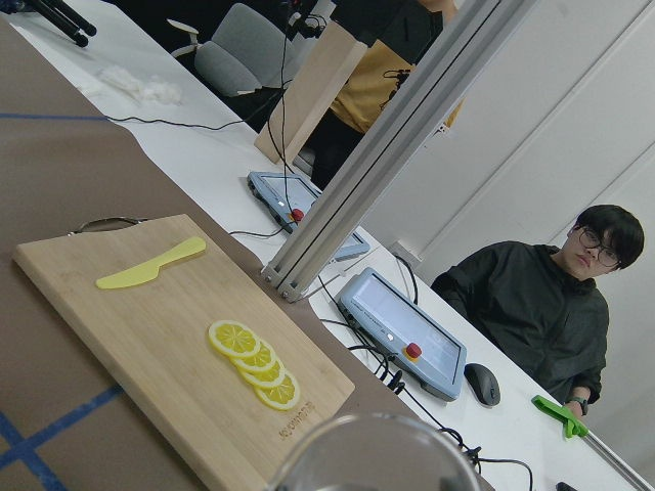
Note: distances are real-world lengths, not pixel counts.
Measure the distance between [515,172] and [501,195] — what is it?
12.9cm

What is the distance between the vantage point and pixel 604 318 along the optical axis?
1.549 metres

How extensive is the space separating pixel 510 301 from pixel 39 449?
1.366 metres

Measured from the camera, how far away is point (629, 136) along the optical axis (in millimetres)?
2102

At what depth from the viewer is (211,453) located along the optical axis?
40.7cm

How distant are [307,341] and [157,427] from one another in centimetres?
23.0

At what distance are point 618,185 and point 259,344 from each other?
2183 mm

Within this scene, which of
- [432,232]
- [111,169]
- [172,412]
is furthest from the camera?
[432,232]

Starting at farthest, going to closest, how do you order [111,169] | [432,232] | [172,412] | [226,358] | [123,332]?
1. [432,232]
2. [111,169]
3. [226,358]
4. [123,332]
5. [172,412]

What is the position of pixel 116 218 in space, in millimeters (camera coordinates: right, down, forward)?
(-262, -31, 583)

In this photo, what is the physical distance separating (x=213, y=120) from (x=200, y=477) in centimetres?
107.5

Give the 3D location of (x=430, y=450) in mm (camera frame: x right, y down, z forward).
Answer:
(43, 88, 202)

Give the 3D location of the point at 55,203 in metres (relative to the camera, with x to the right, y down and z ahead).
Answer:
(-0.316, -0.047, 0.548)

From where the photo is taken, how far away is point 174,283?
536 millimetres

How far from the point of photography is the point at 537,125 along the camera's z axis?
2222 mm

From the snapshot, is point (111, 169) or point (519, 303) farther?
point (519, 303)

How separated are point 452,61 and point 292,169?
879mm

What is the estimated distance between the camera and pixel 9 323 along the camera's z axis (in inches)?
15.93

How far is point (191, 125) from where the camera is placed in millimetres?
1193

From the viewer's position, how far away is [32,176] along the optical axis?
0.558 metres

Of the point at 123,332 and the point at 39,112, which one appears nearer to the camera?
the point at 123,332

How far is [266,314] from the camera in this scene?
1.948 ft
